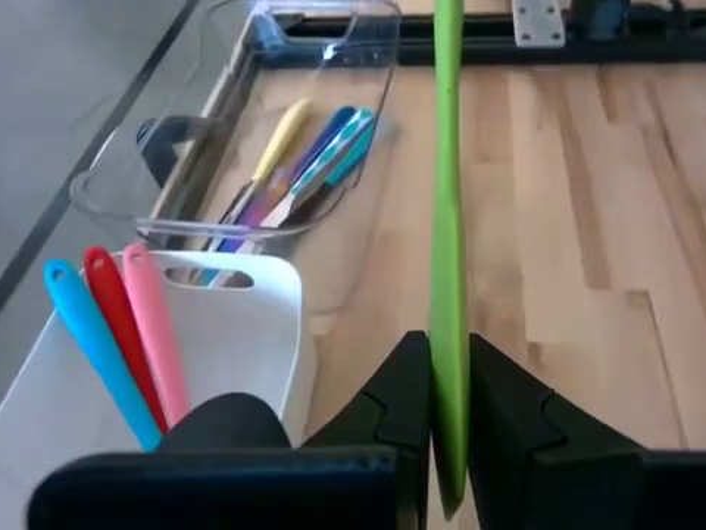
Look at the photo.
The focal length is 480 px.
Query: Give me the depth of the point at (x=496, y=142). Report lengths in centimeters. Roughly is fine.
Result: Along the camera's viewing axis, the point at (x=496, y=142) is 42 cm out.
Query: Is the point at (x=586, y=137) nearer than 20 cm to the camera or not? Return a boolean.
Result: False
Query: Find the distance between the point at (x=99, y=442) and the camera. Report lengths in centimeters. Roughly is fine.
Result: From the lens, the point at (x=99, y=442) is about 29 cm away.
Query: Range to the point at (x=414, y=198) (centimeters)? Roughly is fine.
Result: The point at (x=414, y=198) sits 40 cm from the camera.
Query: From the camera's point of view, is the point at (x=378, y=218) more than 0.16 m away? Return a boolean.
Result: True
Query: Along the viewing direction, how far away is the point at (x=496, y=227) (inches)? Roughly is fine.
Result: The z-distance from the camera to the point at (x=496, y=227) is 14 in.
